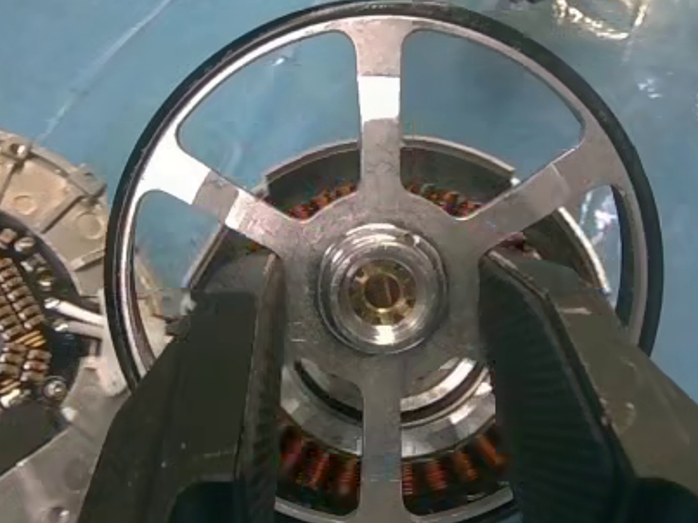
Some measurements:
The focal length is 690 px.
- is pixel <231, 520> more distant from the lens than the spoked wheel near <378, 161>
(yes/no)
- no
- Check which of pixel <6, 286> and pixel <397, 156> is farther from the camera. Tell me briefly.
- That would be pixel <6, 286>.
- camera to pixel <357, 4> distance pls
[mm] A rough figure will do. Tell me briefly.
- It's 91 mm away.
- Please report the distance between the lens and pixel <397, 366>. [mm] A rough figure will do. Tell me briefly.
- Roughly 99 mm.
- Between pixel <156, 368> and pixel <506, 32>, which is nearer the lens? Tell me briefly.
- Pixel <156, 368>, by the look of it.
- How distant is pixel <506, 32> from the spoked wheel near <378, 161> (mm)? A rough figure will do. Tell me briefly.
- Around 26 mm, point to point.
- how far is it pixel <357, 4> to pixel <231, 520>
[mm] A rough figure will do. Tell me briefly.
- 67 mm
